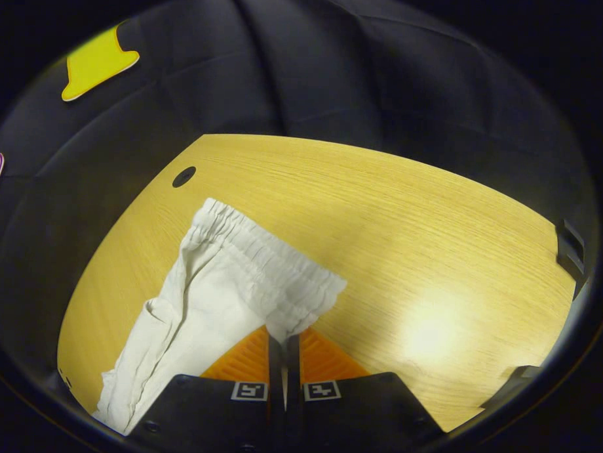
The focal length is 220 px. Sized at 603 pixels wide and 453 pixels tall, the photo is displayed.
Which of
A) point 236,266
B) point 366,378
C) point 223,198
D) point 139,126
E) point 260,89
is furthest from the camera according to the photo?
point 260,89

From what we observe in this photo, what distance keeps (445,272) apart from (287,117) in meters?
0.566

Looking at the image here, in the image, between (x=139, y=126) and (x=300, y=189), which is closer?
(x=300, y=189)

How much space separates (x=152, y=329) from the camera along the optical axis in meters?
0.157

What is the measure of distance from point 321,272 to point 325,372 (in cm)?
8.7

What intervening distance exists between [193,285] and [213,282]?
0.026m

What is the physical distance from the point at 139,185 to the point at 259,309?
0.505 m

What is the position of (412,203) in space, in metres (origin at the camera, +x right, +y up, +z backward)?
(0.096, 0.023, -0.163)

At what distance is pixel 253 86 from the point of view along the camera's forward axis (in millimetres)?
434

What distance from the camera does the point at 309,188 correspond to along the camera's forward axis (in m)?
0.214

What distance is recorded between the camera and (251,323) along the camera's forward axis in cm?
15.1

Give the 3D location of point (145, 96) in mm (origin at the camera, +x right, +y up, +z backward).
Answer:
(-356, 365, -302)

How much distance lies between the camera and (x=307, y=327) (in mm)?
133

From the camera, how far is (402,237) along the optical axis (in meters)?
0.149

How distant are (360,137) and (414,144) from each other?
15.6cm

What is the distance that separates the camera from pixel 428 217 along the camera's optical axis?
0.152 metres

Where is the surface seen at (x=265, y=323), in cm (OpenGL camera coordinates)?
(-2.5, -8.2, -14.0)

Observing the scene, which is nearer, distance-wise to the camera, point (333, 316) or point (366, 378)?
point (366, 378)

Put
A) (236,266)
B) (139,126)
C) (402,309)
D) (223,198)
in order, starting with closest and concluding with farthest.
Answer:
(402,309), (236,266), (223,198), (139,126)

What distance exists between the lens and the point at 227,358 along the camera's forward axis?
89mm

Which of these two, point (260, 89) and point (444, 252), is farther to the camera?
point (260, 89)

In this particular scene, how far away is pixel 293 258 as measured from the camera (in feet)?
0.560

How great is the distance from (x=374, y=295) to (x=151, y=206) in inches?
16.22
